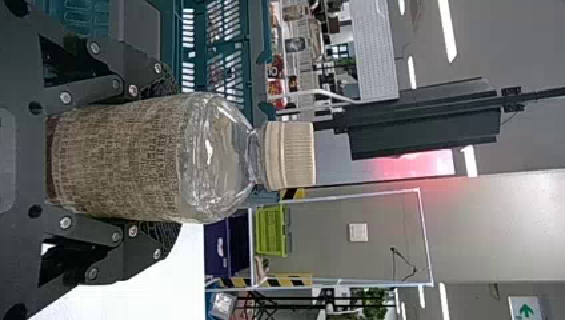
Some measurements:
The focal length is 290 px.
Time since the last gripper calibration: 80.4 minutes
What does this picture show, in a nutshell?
It shows a robot gripper holding a capped plastic bottle in an indoor workspace, seen sideways.
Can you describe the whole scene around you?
My black gripper is holding a clear plastic bottle, and the view is turned on its side. Behind it are teal crates, shelves with assorted items, and a dark monitor-like panel on an arm. Further back are a white-framed panel, a bright green crate and long ceiling lights.
Give me the depth of the point seen at column 147, row 280. (in meters)
About 0.53 metres.
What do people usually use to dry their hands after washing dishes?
A kitchen towel
camera to point column 447, row 51 longer than camera to point column 517, row 255?
yes
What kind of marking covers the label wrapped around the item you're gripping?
It is covered in dense, dark, newspaper-like print on a brownish background.
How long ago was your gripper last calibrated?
80.4 minutes ago
Which is the closer of the two, point column 381, row 126 or point column 224, row 286?
Point column 381, row 126 is closer to the camera.
Which is the more distant of point column 315, row 256 and the dark teal basket seen at column 256, row 40?
That's point column 315, row 256.
